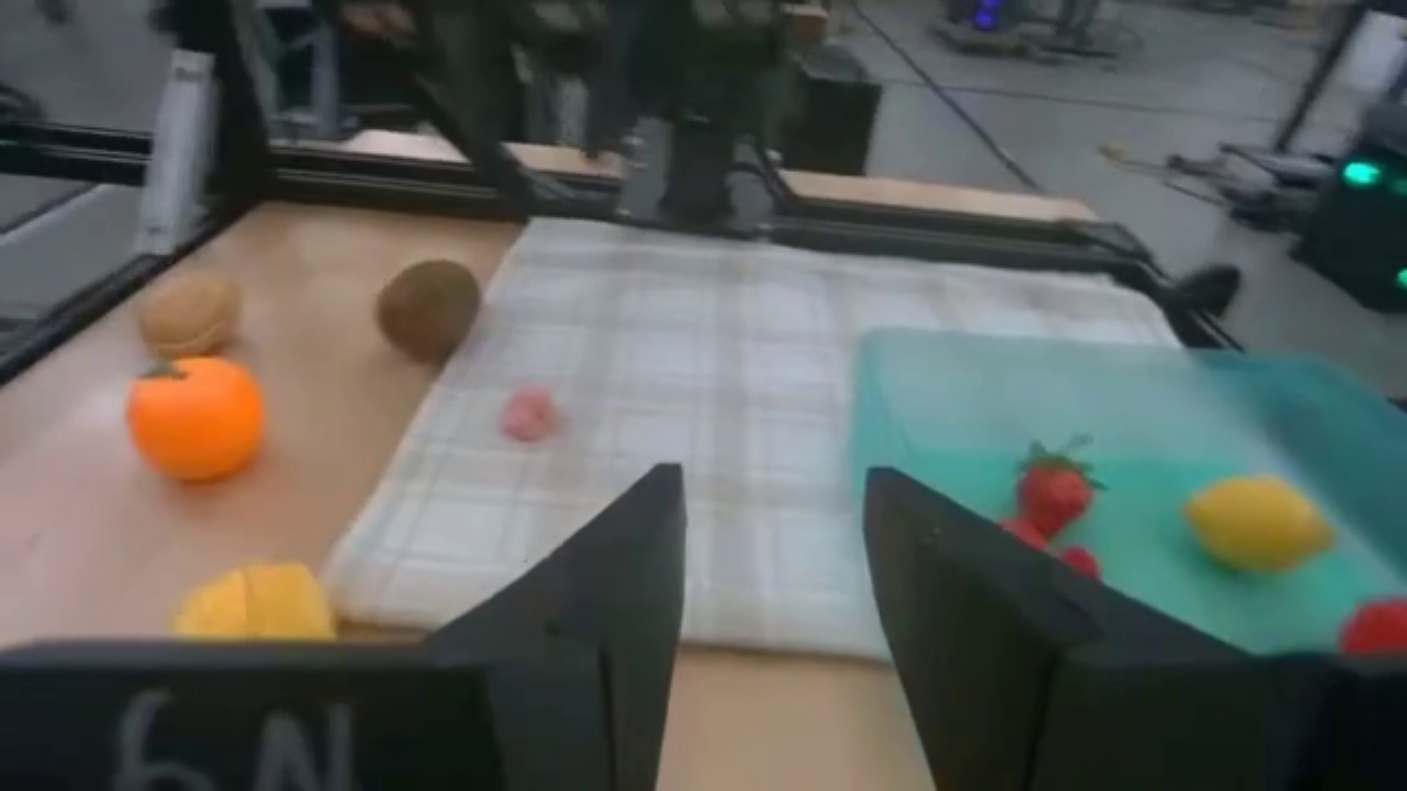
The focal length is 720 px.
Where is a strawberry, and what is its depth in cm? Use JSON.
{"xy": [1058, 486], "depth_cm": 33.0}
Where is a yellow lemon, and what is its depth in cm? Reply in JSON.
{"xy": [1263, 528], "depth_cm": 31.2}
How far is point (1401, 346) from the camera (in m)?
2.373
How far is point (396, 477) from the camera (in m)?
0.333
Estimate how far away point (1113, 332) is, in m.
0.504
